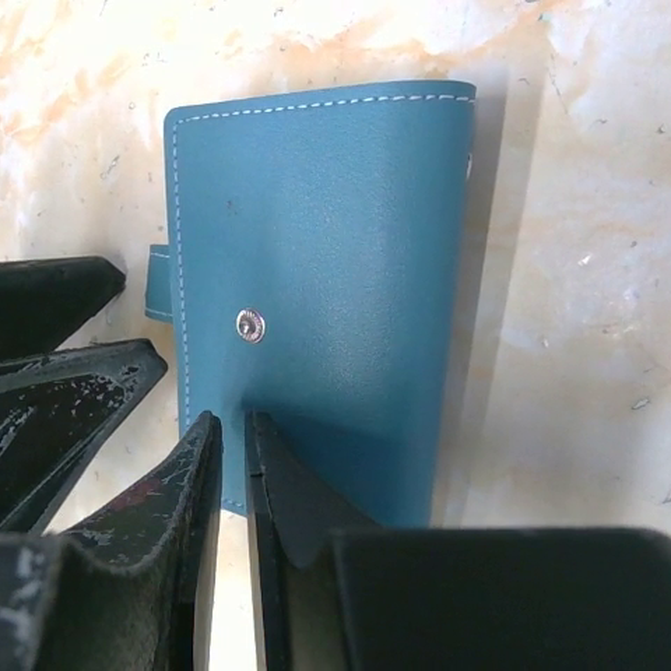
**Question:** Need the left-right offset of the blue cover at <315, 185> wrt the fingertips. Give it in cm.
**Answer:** right by 1.7 centimetres

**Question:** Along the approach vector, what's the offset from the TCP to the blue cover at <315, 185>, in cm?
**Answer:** roughly 2.6 centimetres

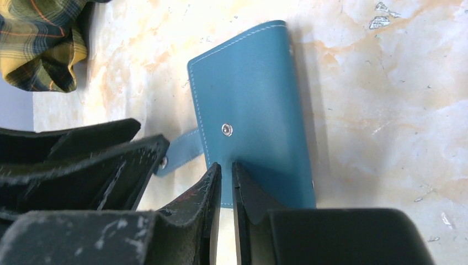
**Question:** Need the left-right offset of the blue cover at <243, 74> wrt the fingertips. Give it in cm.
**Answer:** right by 0.9 centimetres

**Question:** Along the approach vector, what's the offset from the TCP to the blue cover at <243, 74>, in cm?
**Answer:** roughly 3.2 centimetres

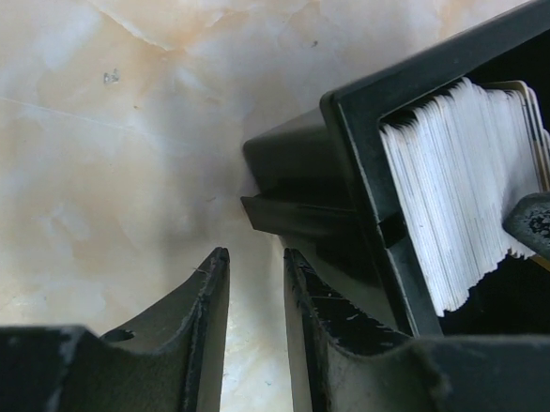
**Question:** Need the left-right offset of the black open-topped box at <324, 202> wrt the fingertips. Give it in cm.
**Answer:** right by 1.9 centimetres

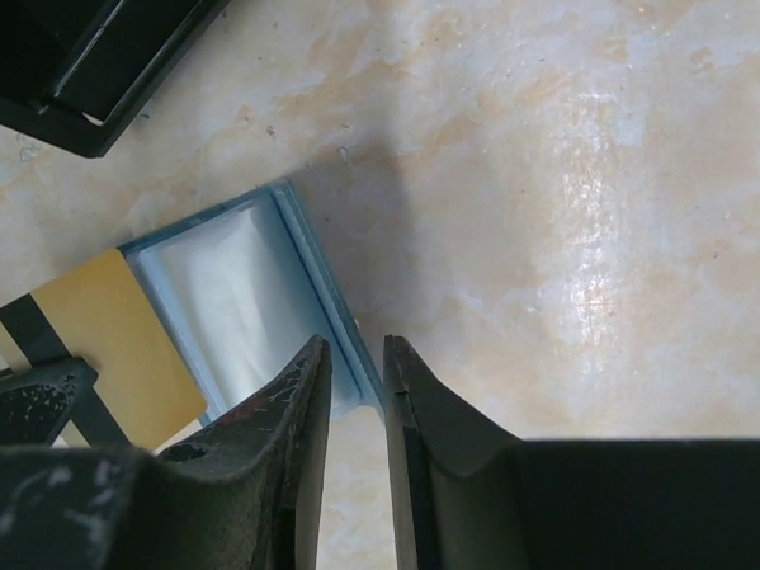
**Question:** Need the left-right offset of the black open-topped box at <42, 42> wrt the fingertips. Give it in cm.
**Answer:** left by 11.6 centimetres

